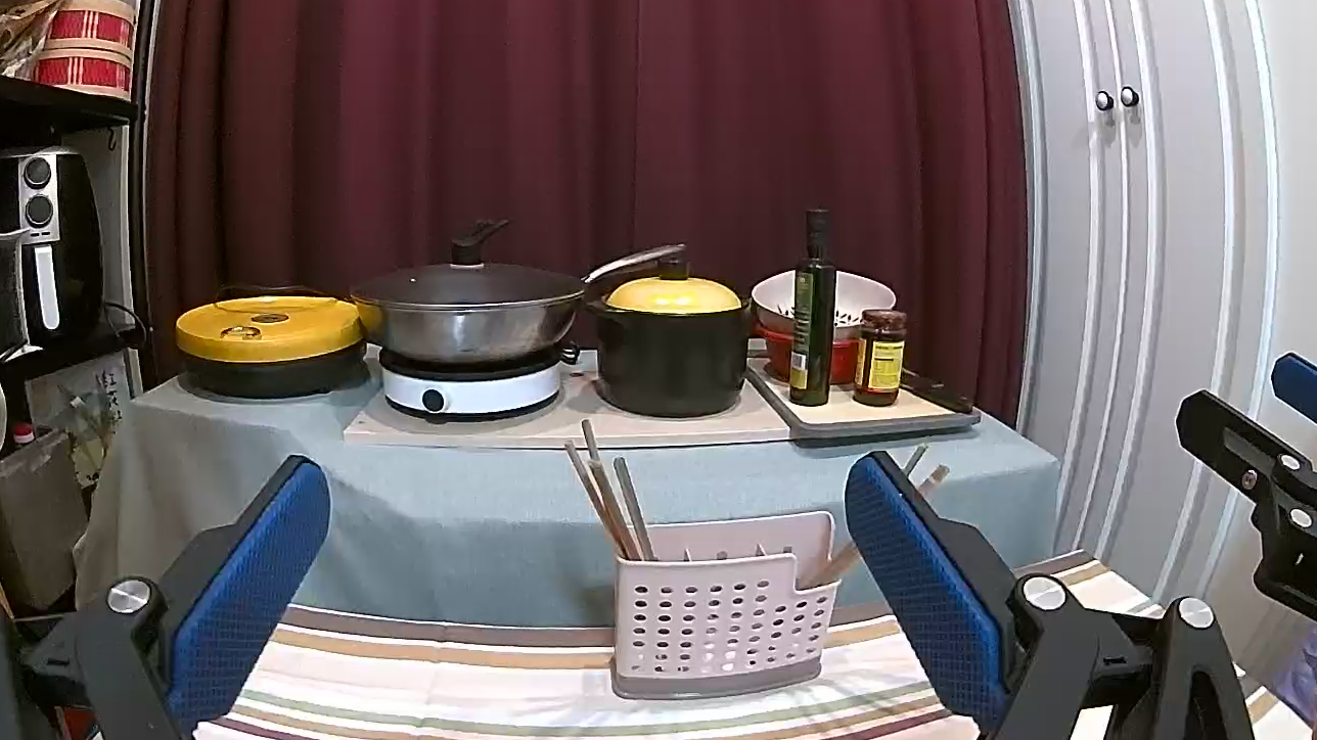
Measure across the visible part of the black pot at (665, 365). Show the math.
Physical size ≈ 20.8 cm
Edges: (598, 355), (745, 362)
Size in the image = √((745 − 598)² + (362 − 355)²) = 147 px
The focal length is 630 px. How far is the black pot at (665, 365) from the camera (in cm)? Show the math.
Distance = focal length × physical size ÷ size in the image = 630 × 20.8 ÷ 147 = 89.1 cm
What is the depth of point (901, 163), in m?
1.147
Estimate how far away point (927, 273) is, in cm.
115.2
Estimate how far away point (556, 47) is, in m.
1.159
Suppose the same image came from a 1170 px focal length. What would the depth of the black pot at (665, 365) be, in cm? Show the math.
Distance = focal length × physical size ÷ size in the image = 1170 × 20.8 ÷ 147 = 165.6 cm
